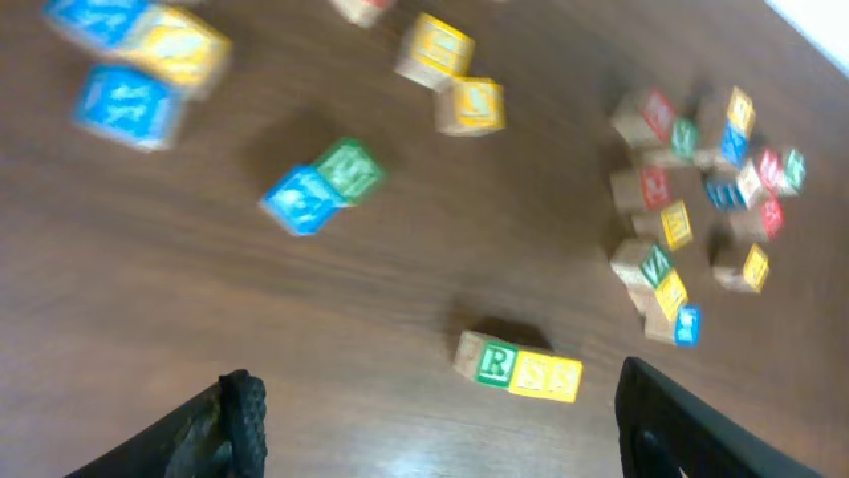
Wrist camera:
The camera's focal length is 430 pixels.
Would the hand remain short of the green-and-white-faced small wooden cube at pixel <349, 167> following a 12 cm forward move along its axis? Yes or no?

yes

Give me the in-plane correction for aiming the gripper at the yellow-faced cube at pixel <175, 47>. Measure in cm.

The move is 12.5 cm left and 6.4 cm up.

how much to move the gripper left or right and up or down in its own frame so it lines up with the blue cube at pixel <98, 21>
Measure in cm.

The alignment correction needed for the blue cube at pixel <98, 21> in the gripper's frame is 15.4 cm left and 7.6 cm up.

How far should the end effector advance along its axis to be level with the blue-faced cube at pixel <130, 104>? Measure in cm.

Approx. 14.7 cm.

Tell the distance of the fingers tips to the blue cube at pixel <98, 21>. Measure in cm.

Around 23.2 cm to the blue cube at pixel <98, 21>.

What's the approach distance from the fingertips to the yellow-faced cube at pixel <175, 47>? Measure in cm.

The yellow-faced cube at pixel <175, 47>: 16.6 cm.

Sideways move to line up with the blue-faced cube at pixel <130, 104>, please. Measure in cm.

Best guess: 14.4 cm left.

